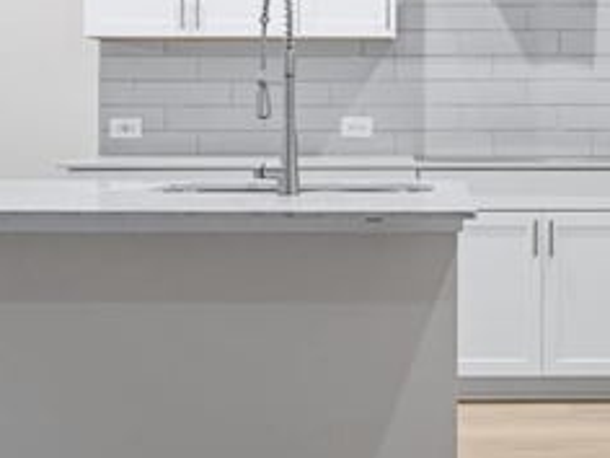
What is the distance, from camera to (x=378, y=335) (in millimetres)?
3409

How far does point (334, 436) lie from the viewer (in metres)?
3.43

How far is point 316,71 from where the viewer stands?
5.89 metres

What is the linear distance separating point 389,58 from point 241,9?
2.20ft

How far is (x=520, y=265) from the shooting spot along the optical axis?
5.34m

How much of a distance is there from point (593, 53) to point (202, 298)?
289 centimetres

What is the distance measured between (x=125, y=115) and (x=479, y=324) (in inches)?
65.7

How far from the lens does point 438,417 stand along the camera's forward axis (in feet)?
11.2

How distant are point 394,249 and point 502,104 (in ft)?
8.54

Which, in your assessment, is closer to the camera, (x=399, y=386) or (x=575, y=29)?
(x=399, y=386)

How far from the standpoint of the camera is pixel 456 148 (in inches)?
231

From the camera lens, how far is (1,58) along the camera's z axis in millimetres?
5991

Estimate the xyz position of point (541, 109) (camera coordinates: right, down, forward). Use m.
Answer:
(0.94, -0.47, 5.86)

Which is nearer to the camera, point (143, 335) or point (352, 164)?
point (143, 335)

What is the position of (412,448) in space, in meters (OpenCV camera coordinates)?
(0.25, 0.50, 3.42)

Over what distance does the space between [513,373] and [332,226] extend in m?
2.29

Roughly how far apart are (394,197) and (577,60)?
263 cm

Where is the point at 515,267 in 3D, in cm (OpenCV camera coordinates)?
(76, 14, 534)

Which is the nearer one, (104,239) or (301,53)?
(104,239)

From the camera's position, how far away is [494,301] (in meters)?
5.36

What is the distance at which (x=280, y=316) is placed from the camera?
135 inches
